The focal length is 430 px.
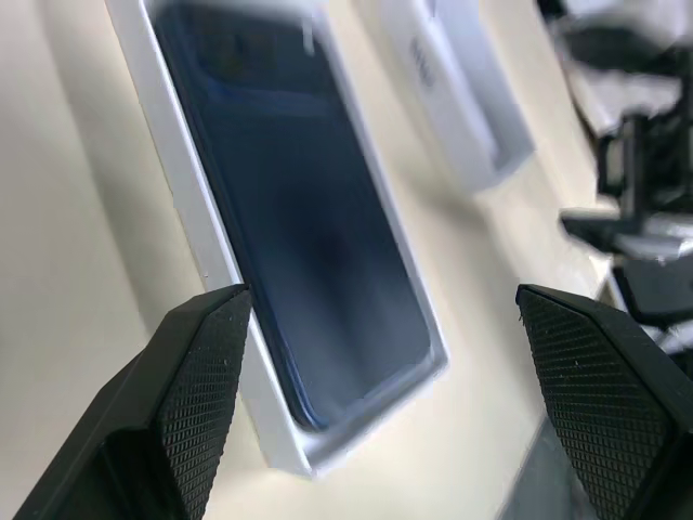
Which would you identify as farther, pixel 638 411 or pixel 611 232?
pixel 611 232

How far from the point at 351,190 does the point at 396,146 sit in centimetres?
7.9

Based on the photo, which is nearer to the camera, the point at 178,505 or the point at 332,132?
the point at 178,505

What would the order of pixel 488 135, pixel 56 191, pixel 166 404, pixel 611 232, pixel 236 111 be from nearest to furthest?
pixel 166 404 → pixel 56 191 → pixel 236 111 → pixel 611 232 → pixel 488 135

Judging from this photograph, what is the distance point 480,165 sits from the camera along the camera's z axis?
0.982 ft

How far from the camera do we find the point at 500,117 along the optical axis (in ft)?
1.156

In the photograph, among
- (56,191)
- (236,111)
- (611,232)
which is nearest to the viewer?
(56,191)

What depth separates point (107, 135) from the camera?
0.134 meters

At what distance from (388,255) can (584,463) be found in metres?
0.124

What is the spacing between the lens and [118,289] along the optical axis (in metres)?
0.125

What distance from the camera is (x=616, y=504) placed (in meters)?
0.067

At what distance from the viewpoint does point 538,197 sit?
0.392 metres

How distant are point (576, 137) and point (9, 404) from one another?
620 millimetres

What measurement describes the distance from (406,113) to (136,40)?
0.166 m

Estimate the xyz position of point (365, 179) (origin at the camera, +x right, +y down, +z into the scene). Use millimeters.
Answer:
(9, -38, 196)

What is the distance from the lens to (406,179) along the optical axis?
248 mm

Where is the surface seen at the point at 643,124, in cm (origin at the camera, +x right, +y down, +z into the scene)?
(15.0, -7.0, 21.2)

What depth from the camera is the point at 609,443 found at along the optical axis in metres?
0.069

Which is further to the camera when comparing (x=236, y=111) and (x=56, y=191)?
(x=236, y=111)

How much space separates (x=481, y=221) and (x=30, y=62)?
262 millimetres

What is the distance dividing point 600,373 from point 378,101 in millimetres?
209

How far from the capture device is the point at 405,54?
0.907 ft

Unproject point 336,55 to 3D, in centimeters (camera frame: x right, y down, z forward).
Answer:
(-0.5, -10.3, 21.1)
